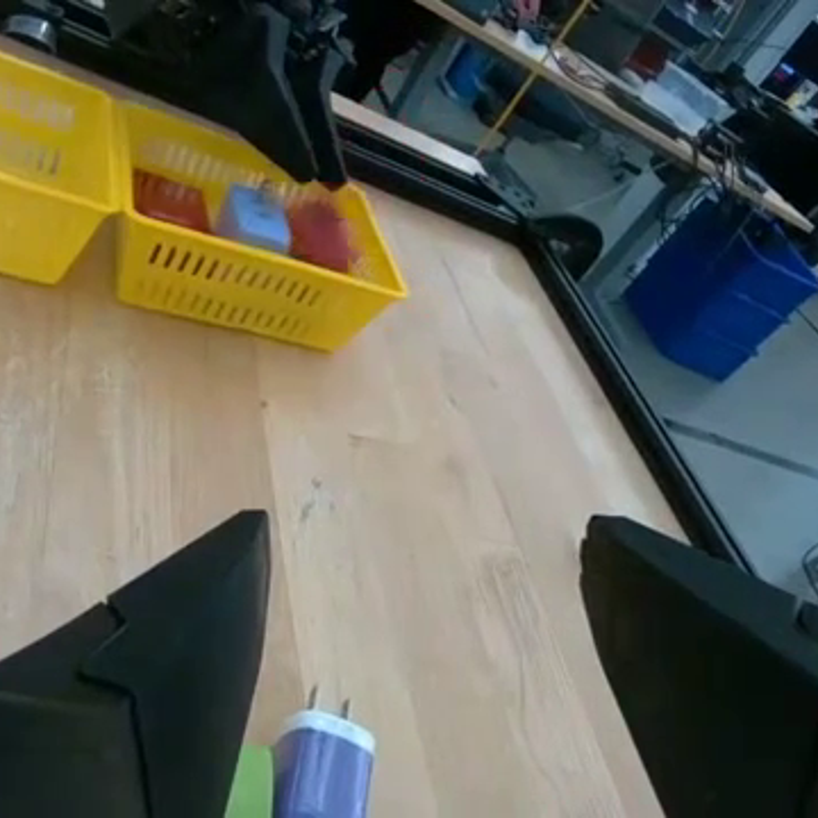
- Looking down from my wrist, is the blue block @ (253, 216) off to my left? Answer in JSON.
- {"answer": true}
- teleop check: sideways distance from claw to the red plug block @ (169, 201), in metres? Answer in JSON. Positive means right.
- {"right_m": -0.114}
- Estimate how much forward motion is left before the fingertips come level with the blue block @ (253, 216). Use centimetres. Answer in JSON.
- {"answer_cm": 28.2}
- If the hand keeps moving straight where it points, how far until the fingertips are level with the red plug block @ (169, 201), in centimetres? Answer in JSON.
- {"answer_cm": 33.1}
